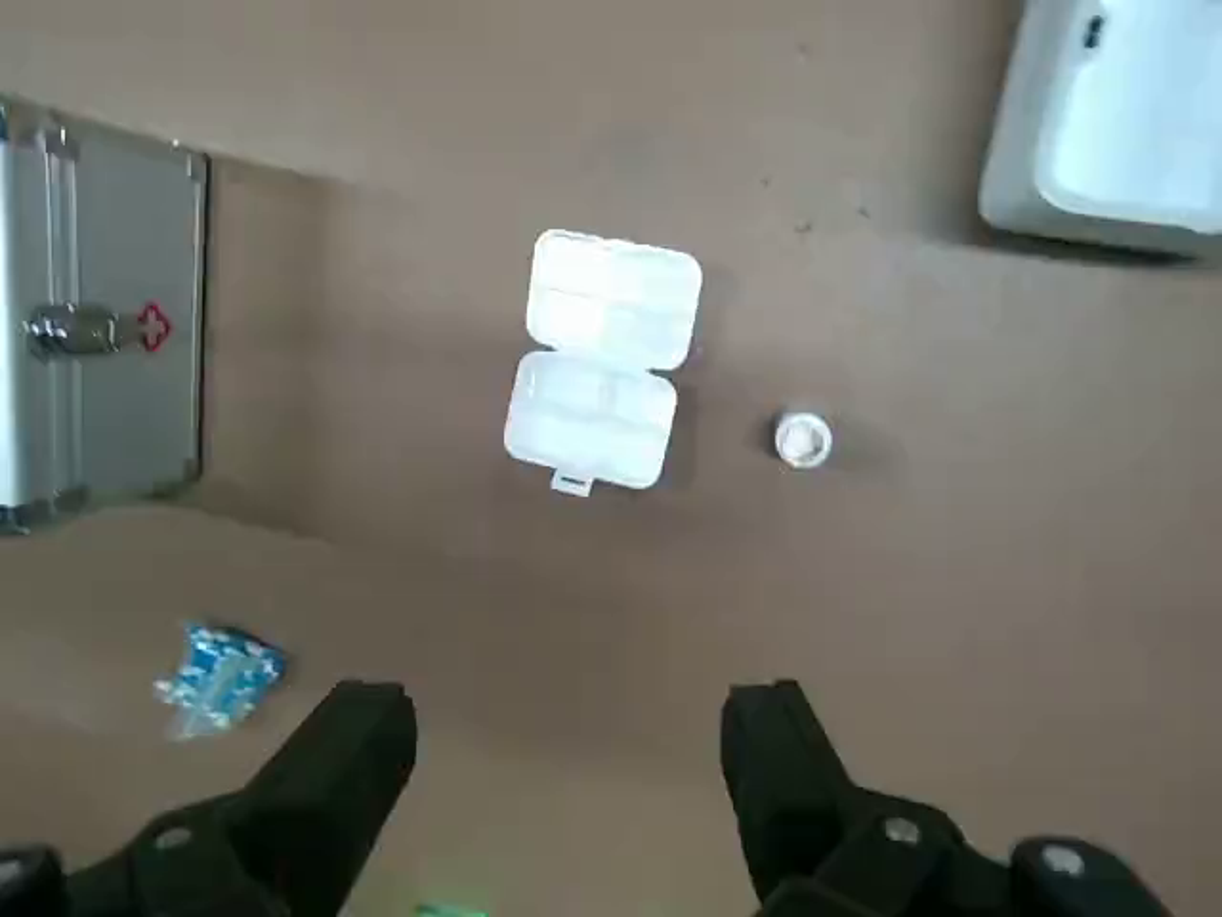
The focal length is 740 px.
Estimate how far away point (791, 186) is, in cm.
45.6
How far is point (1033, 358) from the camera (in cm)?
44.9
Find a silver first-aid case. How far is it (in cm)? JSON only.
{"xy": [104, 209], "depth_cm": 44.8}
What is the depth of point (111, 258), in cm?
46.1
